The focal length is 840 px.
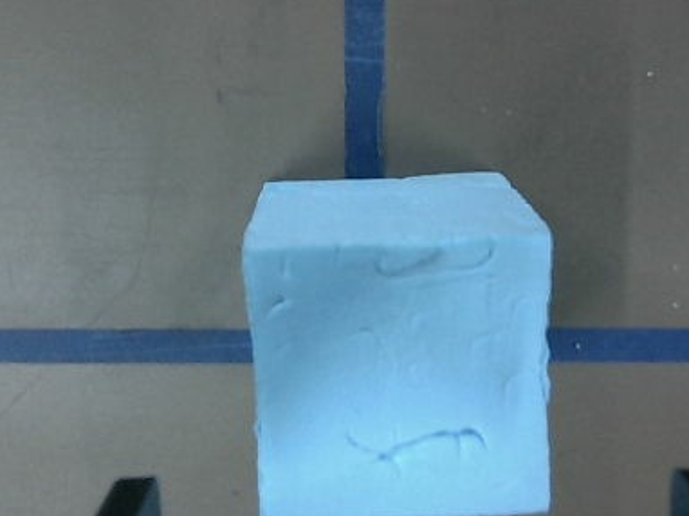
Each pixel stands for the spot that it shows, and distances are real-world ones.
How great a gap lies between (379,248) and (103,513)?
0.214 ft

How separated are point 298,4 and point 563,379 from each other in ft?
0.40

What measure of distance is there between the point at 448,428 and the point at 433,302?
0.03 meters

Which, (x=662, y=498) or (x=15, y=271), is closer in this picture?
(x=15, y=271)

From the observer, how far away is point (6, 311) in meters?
0.23

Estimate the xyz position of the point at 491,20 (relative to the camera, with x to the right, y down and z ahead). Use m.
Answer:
(0.036, -0.058, 0.201)

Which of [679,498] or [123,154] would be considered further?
[123,154]

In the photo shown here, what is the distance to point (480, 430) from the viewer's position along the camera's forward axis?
0.559ft

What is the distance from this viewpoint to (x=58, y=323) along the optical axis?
22.7 centimetres

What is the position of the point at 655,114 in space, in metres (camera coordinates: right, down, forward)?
(0.078, -0.036, 0.208)

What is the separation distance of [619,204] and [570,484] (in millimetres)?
82

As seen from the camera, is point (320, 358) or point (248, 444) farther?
point (248, 444)

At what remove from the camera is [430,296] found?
0.16m

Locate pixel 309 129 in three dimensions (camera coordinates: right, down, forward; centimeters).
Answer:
(-0.9, -3.2, 20.9)

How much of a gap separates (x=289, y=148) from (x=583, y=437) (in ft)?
0.38

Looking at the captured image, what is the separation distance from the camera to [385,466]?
17.3 cm

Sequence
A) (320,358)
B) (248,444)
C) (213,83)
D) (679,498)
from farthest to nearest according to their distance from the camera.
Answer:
(248,444)
(213,83)
(320,358)
(679,498)

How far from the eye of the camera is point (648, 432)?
23.6cm

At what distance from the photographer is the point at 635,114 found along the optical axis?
20.8 cm

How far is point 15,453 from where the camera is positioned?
24.0 centimetres

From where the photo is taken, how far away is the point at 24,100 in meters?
0.21

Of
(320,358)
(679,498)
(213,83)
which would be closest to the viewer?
(679,498)

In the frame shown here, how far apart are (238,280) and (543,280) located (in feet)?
0.30
